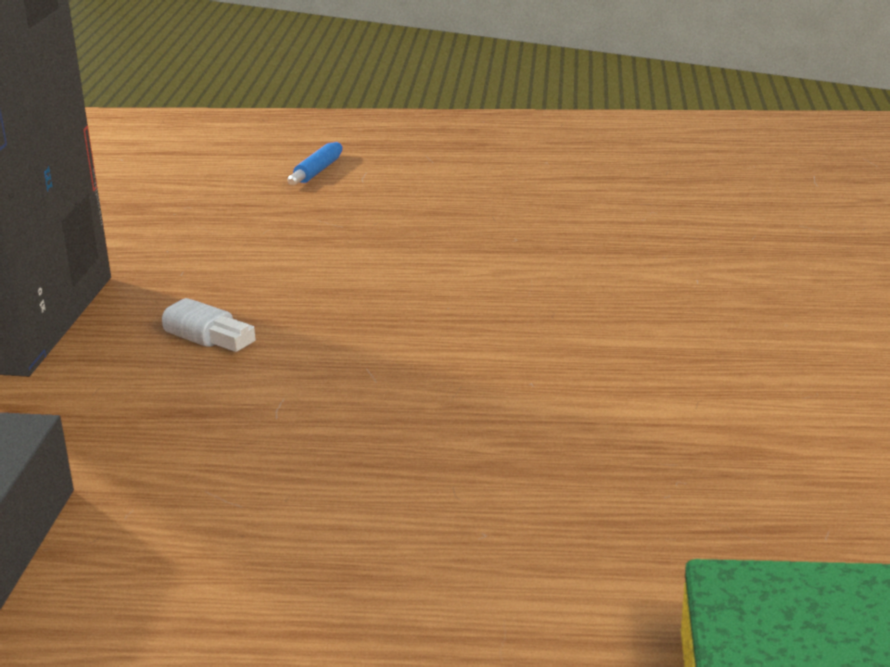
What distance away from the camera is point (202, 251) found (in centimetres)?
67.1

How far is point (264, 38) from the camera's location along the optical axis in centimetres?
403.0

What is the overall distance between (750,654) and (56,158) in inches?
13.99

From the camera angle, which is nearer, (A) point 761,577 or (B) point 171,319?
(A) point 761,577

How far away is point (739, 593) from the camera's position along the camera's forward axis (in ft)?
1.30

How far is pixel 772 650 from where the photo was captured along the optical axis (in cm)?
37.4

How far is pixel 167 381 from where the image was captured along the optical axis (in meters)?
0.56

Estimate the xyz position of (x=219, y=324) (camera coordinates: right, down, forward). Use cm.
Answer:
(-9.3, -0.4, 58.2)

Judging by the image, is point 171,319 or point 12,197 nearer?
point 12,197

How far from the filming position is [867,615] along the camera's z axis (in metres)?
0.39

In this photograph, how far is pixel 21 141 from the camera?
0.55 meters

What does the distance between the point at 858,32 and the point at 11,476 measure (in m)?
3.33

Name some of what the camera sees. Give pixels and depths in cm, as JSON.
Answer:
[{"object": "plug", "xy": [315, 163], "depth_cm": 74.4}]

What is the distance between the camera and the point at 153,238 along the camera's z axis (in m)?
0.69

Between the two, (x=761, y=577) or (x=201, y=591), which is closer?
(x=761, y=577)

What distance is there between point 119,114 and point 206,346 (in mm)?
311

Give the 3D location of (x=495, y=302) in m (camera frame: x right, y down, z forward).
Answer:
(0.022, -0.014, 0.616)

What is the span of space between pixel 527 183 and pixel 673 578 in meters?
0.33
